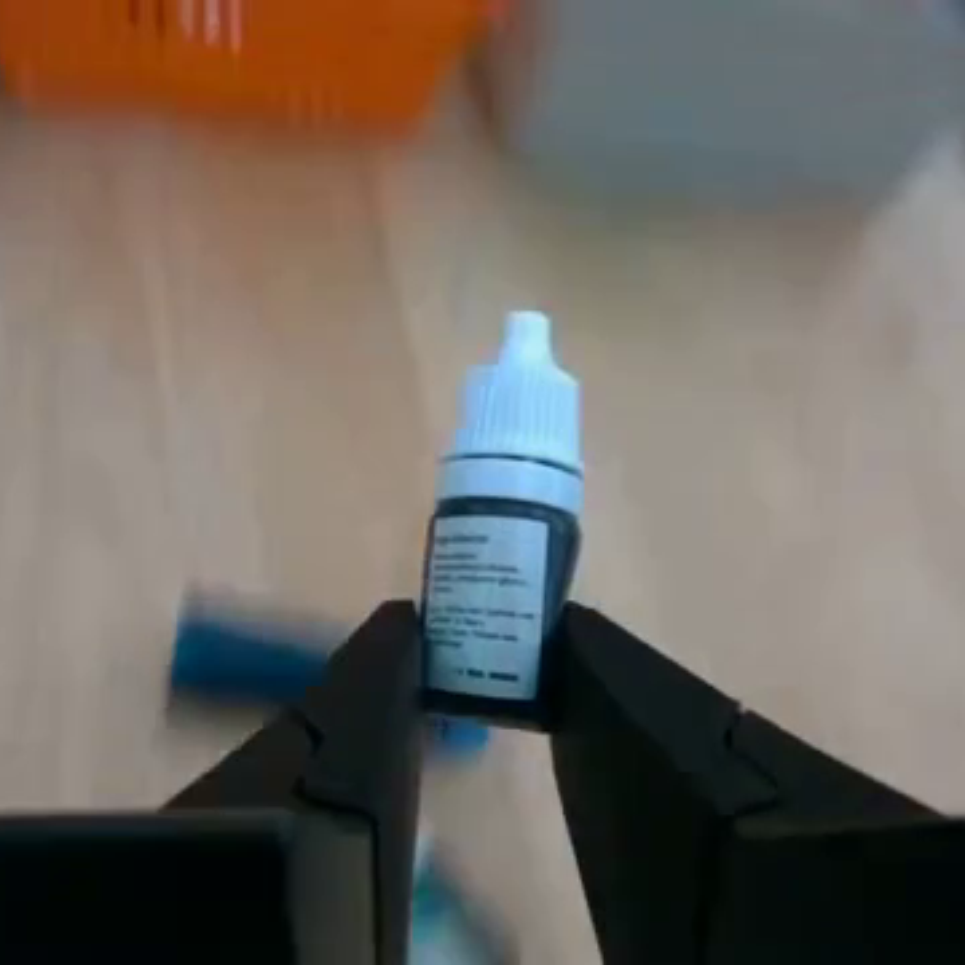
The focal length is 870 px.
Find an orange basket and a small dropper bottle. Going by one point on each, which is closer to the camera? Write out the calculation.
Orange basket: pixel (312, 62), depth: about 25.3 cm
Small dropper bottle: pixel (502, 532), depth: about 9.6 cm
Compare the depths: 9.6 < 25.3
Answer: small dropper bottle
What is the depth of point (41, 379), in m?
0.204
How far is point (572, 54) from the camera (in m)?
0.257
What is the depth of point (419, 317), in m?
0.246
